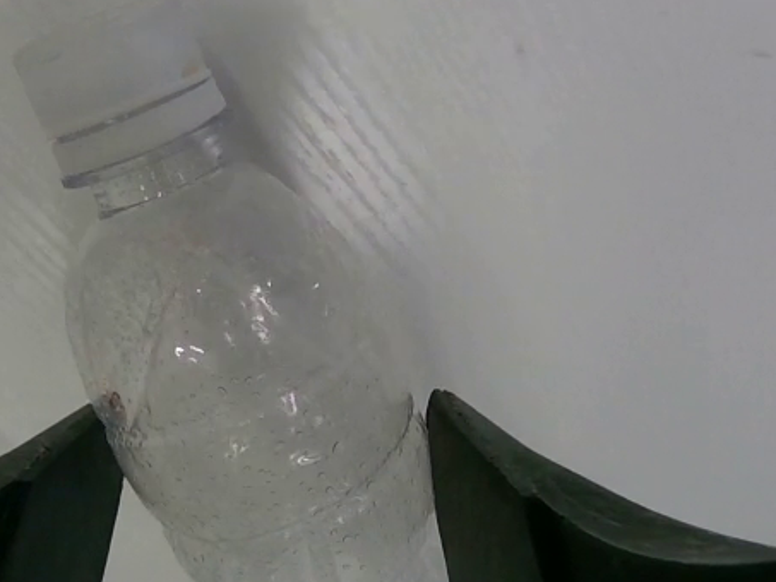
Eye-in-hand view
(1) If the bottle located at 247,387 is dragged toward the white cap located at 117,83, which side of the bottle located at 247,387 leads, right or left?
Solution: left
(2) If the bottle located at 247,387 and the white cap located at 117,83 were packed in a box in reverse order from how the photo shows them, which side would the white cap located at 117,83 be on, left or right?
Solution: right
